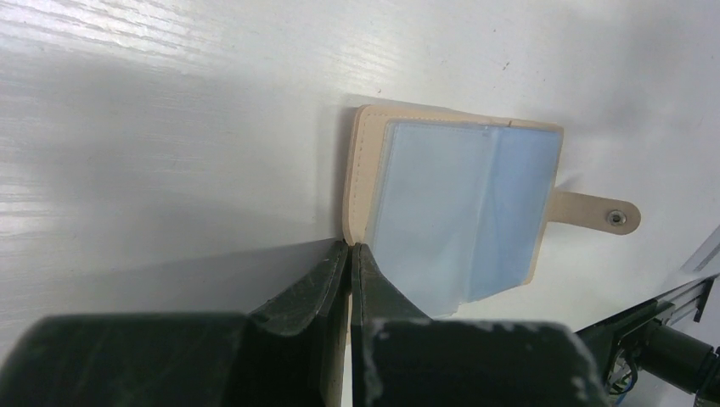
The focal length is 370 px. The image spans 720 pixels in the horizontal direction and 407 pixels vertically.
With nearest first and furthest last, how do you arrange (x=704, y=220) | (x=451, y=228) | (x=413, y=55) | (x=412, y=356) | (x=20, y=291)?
(x=412, y=356) → (x=20, y=291) → (x=413, y=55) → (x=451, y=228) → (x=704, y=220)

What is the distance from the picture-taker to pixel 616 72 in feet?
0.819

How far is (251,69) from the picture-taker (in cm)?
11.5

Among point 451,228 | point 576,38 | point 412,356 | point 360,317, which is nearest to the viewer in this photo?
point 412,356

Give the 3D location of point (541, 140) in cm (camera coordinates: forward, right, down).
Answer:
(20.9, 10.0, -3.9)

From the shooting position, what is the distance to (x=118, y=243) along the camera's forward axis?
107mm

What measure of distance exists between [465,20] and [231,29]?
0.102 metres

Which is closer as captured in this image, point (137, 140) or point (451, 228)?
point (137, 140)

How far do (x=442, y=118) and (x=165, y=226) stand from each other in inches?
4.62

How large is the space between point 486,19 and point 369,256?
12.4 cm

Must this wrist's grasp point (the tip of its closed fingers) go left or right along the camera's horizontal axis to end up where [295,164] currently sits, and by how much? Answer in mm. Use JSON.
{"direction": "left", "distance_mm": 20}

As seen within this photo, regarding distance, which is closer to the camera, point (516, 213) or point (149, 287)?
point (149, 287)

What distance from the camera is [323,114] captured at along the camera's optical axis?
0.133m

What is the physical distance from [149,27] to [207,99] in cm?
2.3

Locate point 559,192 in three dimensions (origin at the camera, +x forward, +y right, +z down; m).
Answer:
(0.236, 0.125, -0.010)

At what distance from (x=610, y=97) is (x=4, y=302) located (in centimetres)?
32.6

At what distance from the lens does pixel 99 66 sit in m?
0.093

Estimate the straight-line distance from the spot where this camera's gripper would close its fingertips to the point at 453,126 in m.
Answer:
0.072

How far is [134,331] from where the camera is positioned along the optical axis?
33 millimetres

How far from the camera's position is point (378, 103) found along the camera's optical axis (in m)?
0.145

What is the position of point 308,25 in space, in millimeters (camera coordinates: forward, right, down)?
(121, -19, -60)

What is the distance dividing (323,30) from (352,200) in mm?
62

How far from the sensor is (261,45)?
0.114 m

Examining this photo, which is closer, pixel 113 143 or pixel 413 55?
pixel 113 143

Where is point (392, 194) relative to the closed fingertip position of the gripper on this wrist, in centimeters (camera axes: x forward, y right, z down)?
(0.8, 1.7, -2.2)

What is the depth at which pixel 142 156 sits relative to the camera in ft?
0.342

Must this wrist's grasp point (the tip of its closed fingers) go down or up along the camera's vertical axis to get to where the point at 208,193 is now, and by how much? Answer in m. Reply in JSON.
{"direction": "up", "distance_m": 0.021}
